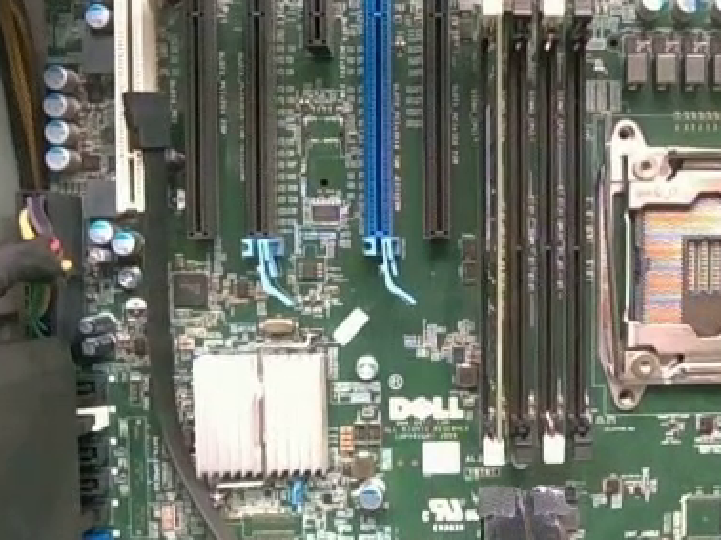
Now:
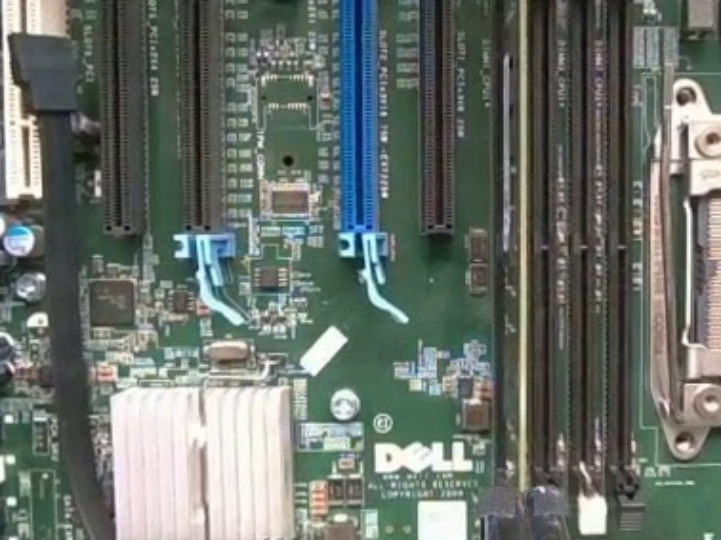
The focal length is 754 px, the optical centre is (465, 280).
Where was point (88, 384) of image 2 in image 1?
[173, 352]
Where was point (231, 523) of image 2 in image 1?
[282, 457]
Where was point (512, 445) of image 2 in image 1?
[493, 397]
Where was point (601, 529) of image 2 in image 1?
[561, 459]
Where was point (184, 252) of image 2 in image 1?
[249, 252]
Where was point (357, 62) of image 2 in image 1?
[377, 108]
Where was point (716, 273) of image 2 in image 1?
[650, 268]
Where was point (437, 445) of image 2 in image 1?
[437, 399]
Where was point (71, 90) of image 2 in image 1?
[166, 131]
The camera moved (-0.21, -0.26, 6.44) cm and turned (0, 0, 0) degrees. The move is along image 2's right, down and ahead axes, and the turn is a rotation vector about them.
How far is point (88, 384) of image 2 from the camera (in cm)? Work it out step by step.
Same point in image 1: (173, 352)
Lens distortion: small
Without the rotation = (173, 352) rotated by (0, 0, 0) degrees = (173, 352)
Shift in x = 173 − 88 = 85 px
Pixels from centre = 173 − 465 = -292 px
Depth = (focal length × move right − pixels from centre × move ahead) / shift = (754 × (-0.21) − (-292) × 6.44) / 85 = (-158.34 − (-1880.48)) / 85 = 1722.14 / 85 = 20.3 cm
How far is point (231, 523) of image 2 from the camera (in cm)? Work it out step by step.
Same point in image 1: (282, 457)
Lens distortion: small
Without the rotation = (282, 457) rotated by (0, 0, 0) degrees = (282, 457)
Shift in y = 457 − 523 = -66 px
Pixels from centre = 457 − 280 = 177 px
Depth = (focal length × move down − pixels from centre × move ahead) / shift = (754 × (-0.26) − 177 × 6.44) / (-66) = (-196.04 − 1139.88) / (-66) = -1335.92 / (-66) = 20.2 cm
